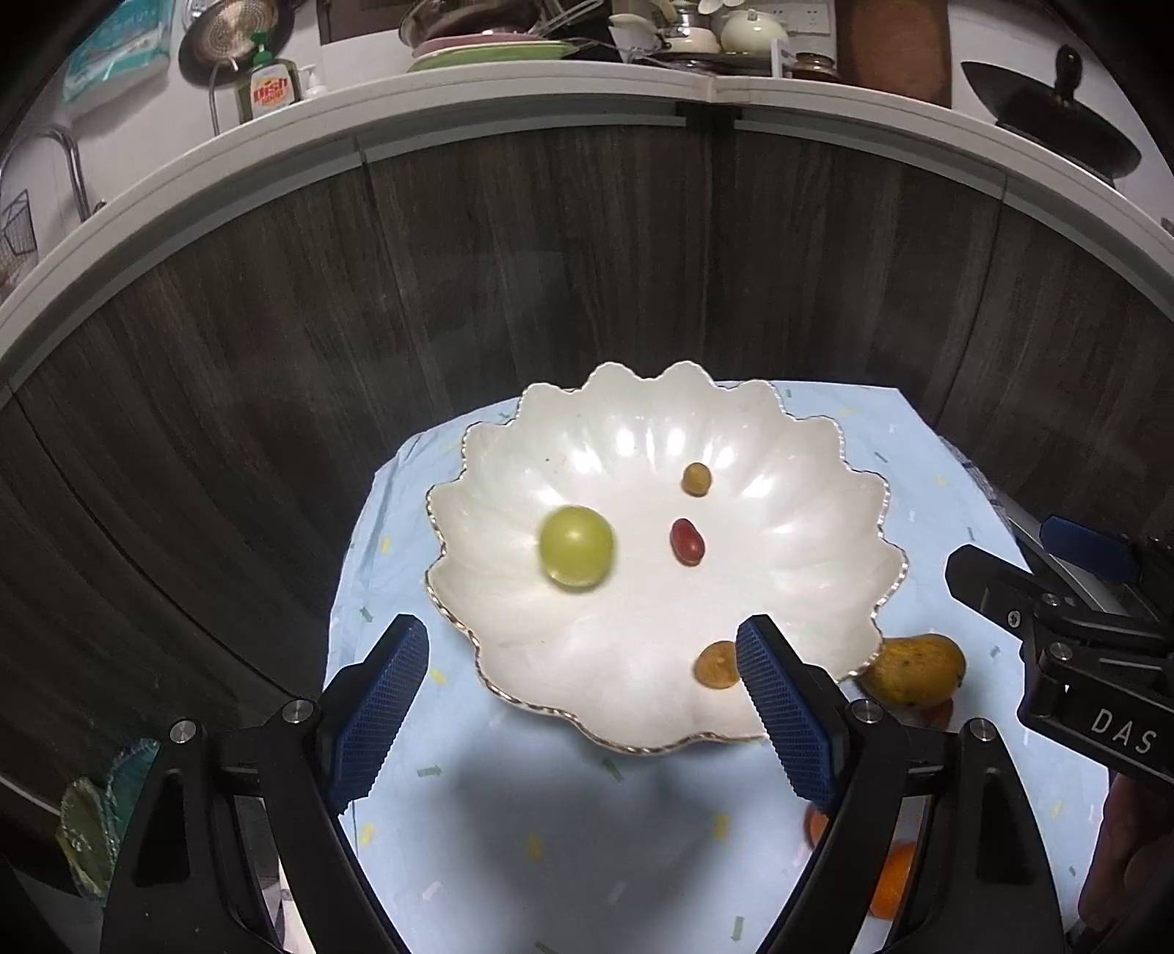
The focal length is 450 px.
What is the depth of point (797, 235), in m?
0.438
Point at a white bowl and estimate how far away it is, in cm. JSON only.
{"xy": [789, 521], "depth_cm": 29.8}
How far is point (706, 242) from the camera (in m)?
0.555
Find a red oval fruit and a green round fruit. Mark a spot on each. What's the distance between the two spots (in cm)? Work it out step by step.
Red oval fruit: pixel (687, 544), depth ~ 28.4 cm
Green round fruit: pixel (577, 544), depth ~ 25.2 cm
Gap across the image ~ 7.1 cm
Depth gap = 28.4 - 25.2 = 3.2 cm
Straight-line distance = sqrt(gap across the image**2 + depth gap**2) = sqrt(7.1**2 + 3.2**2) = 7.8 cm
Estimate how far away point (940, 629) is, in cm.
23.1
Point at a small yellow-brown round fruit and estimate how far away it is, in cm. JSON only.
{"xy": [915, 671], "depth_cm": 19.1}
